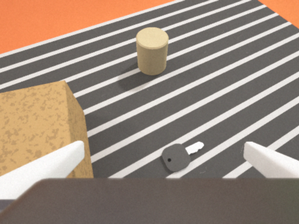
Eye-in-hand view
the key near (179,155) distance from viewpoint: 8.0 inches.
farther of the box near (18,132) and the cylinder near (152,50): The cylinder.
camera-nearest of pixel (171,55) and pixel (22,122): Pixel (22,122).
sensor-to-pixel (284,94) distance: 9.7 inches.
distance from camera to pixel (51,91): 6.8 inches.
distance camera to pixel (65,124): 6.2 inches.
